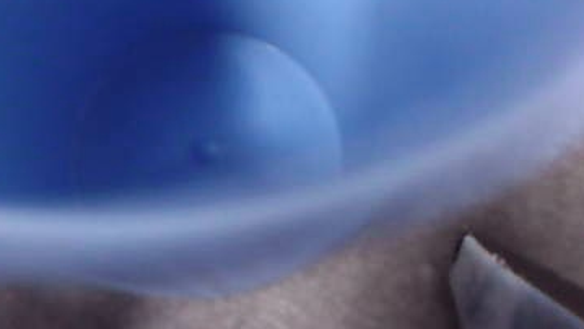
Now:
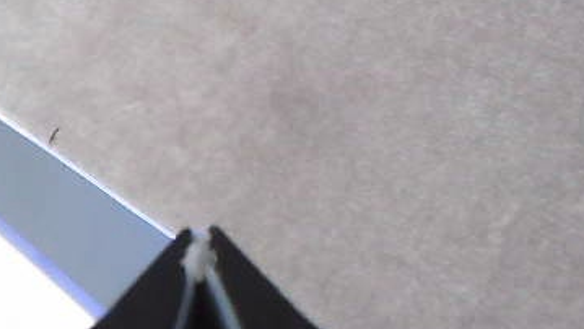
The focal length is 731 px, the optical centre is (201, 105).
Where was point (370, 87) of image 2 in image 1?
out of view
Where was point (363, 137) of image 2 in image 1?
out of view
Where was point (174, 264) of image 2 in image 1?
on the gripper
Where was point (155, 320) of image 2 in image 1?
on the gripper
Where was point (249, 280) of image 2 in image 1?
on the gripper
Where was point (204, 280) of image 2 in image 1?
on the gripper
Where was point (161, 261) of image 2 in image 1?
on the gripper
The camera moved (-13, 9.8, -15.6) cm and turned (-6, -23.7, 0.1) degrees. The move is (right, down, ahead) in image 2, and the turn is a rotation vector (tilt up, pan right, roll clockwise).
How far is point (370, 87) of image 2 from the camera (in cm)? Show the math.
Match in image 1: out of view, so can't triangulate
Estimated depth: about 31.6 cm
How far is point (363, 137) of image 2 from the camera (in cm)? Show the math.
Match in image 1: out of view, so can't triangulate
Estimated depth: about 31.0 cm
